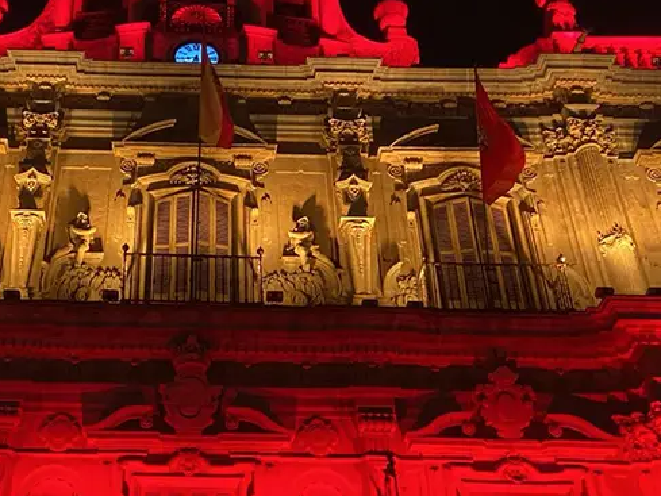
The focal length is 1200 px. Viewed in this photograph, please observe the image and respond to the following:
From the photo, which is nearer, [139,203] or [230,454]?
[230,454]

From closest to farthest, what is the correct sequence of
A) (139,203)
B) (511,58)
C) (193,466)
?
1. (193,466)
2. (139,203)
3. (511,58)

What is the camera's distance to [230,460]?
47.0 feet

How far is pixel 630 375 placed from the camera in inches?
605

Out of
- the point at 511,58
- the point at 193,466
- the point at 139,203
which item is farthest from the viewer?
the point at 511,58

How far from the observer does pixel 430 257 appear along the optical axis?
56.7 feet

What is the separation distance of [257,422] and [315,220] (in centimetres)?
387

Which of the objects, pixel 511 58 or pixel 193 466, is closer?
pixel 193 466

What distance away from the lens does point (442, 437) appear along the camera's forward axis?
14.6m

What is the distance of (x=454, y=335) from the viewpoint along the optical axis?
1521cm

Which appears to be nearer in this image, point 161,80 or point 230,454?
point 230,454

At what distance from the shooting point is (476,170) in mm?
18515

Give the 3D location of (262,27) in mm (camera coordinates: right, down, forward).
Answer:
(-1162, -3809, 20678)

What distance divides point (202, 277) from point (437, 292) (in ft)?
10.6

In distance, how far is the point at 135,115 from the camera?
18.5 m

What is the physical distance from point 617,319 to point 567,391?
1074 millimetres

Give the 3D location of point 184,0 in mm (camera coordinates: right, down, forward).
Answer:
(-2612, -4448, 21354)

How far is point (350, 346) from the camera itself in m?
15.1

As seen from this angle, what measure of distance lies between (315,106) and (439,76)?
6.68ft

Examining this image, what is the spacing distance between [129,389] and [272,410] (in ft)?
5.79

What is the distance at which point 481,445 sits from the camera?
579 inches

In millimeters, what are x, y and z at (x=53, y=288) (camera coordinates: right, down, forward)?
(-3717, 551, 15904)

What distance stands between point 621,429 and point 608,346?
1085 mm
